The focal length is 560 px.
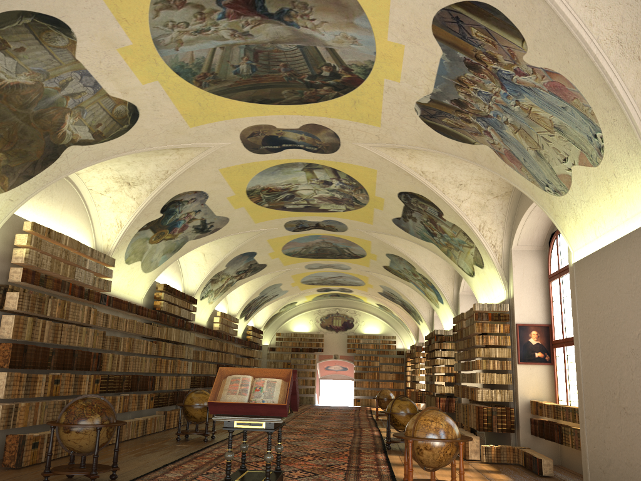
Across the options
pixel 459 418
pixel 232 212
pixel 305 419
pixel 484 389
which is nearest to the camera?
pixel 484 389

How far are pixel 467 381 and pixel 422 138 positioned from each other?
24.1 ft

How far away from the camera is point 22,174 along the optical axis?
10.7 m

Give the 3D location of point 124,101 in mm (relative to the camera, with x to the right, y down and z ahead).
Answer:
(-3778, -2892, 10719)

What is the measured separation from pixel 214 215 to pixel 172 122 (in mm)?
6204

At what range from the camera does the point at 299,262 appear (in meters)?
27.6

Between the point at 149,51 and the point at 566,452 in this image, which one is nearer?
the point at 149,51

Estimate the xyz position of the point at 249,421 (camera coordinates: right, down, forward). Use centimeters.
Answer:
(-113, 271, 885)

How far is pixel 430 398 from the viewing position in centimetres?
2291

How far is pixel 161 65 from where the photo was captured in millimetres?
10013

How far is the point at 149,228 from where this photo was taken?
16.1m

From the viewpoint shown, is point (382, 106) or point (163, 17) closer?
point (163, 17)

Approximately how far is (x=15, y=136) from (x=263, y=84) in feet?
15.2

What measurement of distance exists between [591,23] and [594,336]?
485cm

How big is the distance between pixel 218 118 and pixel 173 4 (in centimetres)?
380

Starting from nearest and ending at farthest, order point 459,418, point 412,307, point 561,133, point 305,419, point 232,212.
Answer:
1. point 561,133
2. point 459,418
3. point 232,212
4. point 305,419
5. point 412,307

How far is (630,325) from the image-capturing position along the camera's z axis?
7784 millimetres

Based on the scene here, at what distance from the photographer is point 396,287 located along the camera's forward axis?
29292 mm

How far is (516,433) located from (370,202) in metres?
7.75

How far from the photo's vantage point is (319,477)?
34.0 ft

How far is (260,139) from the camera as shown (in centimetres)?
1355

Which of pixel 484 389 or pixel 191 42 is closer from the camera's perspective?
pixel 191 42

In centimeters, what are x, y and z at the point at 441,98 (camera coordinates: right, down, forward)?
(216, -275, 994)
